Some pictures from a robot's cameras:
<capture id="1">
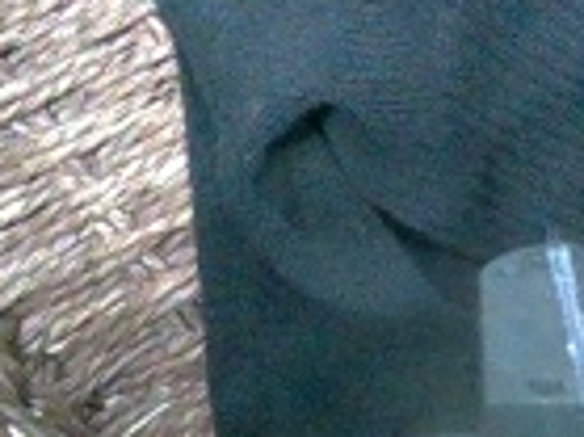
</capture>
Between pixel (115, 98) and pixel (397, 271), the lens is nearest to pixel (397, 271).
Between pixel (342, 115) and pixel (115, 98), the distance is 54 mm.
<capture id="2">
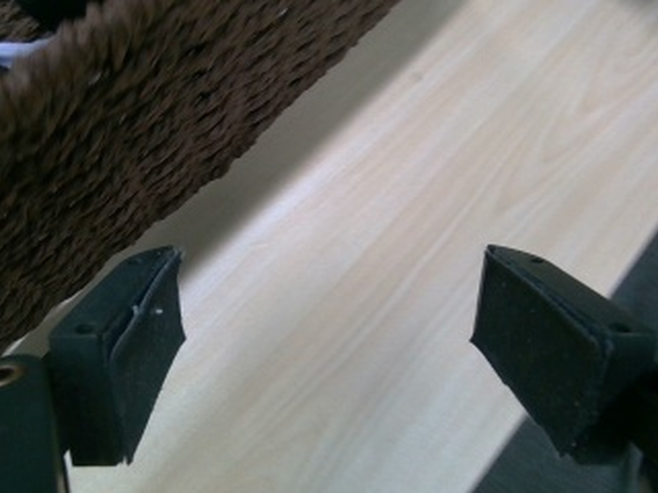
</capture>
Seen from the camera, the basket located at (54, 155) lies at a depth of 99 mm.
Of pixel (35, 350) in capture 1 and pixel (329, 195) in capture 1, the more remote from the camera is pixel (35, 350) in capture 1.
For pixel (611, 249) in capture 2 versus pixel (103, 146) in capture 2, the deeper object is pixel (611, 249) in capture 2.
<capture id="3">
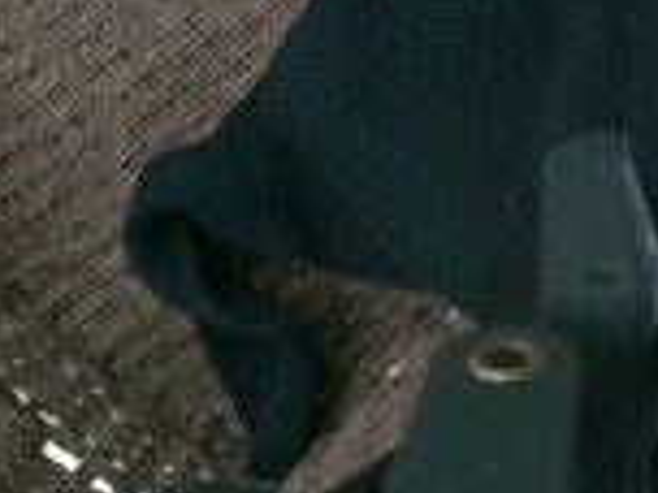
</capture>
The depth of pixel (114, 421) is 358 mm.
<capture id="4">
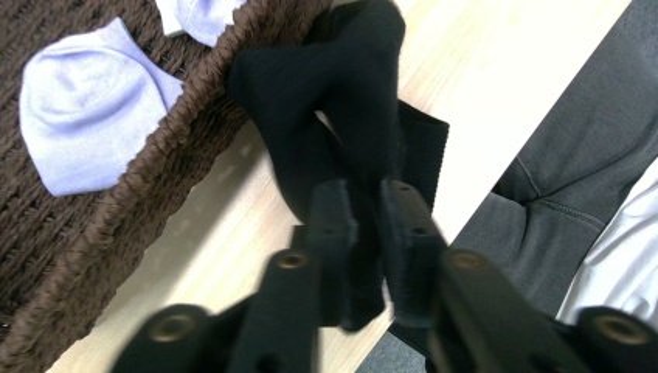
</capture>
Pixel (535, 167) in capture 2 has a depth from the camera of 250 mm.
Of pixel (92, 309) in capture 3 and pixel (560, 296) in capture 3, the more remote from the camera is pixel (92, 309) in capture 3.
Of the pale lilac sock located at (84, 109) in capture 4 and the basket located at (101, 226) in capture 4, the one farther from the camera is the pale lilac sock.
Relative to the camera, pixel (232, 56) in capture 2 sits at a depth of 136 mm.
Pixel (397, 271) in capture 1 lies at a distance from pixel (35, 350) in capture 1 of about 82 mm.
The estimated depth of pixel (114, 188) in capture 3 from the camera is 373 mm.
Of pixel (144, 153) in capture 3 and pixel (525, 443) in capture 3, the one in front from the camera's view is pixel (525, 443) in capture 3.
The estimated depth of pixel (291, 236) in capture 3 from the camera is 332 mm.
